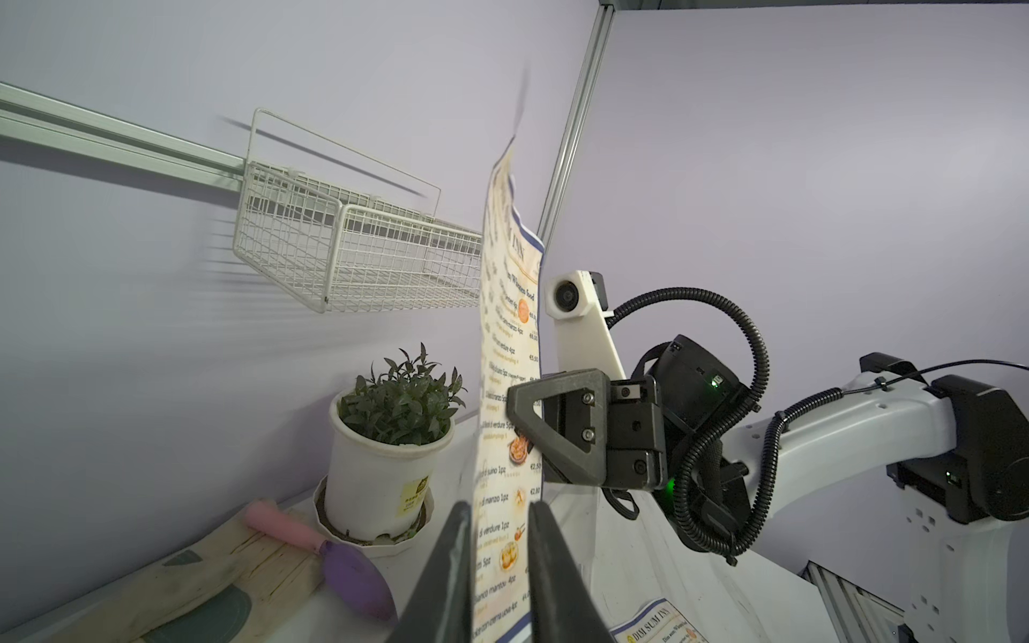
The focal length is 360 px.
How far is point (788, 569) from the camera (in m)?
0.725
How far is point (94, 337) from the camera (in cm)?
30.0
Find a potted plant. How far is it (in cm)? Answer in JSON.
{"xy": [391, 418], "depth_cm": 45.1}
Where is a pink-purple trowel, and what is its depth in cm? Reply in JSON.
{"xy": [351, 574], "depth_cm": 38.8}
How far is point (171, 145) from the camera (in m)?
0.280
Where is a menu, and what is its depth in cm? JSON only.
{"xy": [509, 467], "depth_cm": 17.9}
